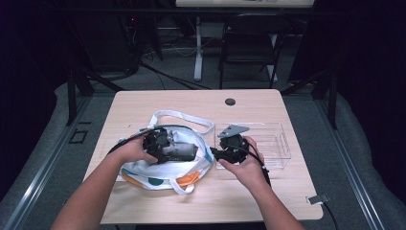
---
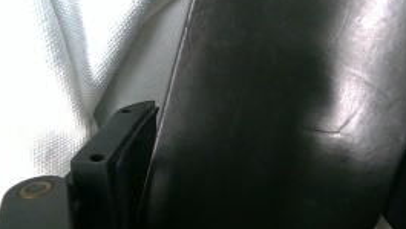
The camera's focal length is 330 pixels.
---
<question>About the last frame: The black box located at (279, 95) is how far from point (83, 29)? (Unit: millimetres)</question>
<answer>Roughly 67 millimeters.</answer>
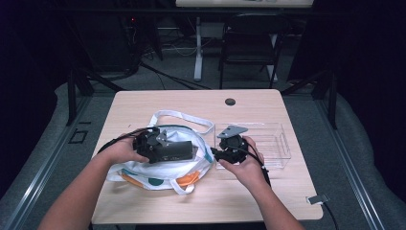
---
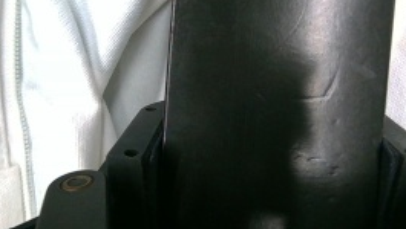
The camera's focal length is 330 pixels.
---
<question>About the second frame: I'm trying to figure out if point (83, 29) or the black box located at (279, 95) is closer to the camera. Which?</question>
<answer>The black box located at (279, 95).</answer>
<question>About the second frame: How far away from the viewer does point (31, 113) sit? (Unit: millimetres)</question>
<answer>Roughly 102 millimeters.</answer>
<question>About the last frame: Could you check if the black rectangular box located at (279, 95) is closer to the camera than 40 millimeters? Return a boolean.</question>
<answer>False</answer>
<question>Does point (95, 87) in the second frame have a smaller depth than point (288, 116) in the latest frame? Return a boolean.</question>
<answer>False</answer>
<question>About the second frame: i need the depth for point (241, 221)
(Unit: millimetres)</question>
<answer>Roughly 67 millimeters.</answer>
